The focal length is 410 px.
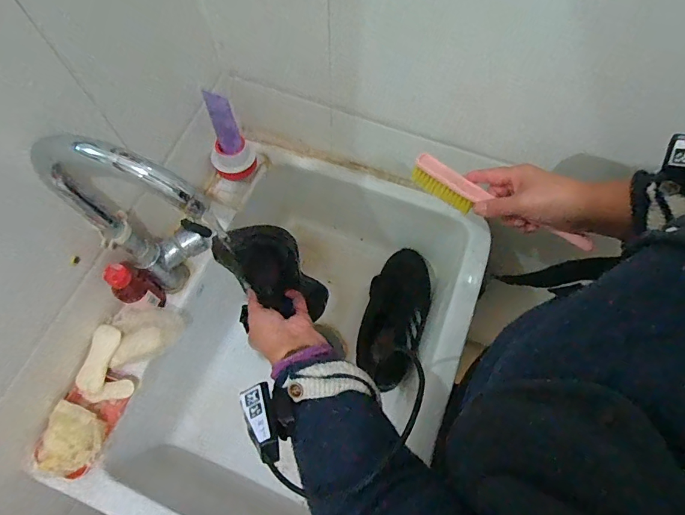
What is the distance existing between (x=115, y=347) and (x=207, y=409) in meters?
0.223

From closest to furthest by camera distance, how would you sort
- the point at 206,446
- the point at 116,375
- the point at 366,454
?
the point at 366,454
the point at 116,375
the point at 206,446

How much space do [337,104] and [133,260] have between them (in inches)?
13.89

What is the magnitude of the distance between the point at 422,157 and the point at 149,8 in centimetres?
39.4

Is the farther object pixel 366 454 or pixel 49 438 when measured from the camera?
pixel 49 438

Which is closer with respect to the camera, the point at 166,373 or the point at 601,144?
the point at 601,144

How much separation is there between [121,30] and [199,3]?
0.113m

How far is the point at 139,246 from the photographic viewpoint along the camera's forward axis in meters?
0.518

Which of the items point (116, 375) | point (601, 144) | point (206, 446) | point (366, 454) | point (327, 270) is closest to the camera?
point (366, 454)

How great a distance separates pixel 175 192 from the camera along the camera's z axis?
339mm

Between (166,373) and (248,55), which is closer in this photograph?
(248,55)

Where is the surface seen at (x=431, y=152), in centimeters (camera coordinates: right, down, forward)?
(13.2, -15.5, 60.6)

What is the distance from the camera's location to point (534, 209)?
44.8 centimetres

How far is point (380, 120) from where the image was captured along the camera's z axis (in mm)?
595

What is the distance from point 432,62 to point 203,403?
636mm

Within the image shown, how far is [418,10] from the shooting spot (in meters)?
0.448

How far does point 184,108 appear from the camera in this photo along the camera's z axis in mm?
630

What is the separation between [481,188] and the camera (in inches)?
20.33

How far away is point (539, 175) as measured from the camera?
460 mm

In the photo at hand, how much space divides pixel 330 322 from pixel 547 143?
0.452 meters

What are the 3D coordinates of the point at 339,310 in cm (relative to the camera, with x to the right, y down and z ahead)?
(-0.5, 9.9, 76.6)

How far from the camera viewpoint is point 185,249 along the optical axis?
563 millimetres

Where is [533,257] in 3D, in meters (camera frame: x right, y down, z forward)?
(0.355, -0.001, 0.763)
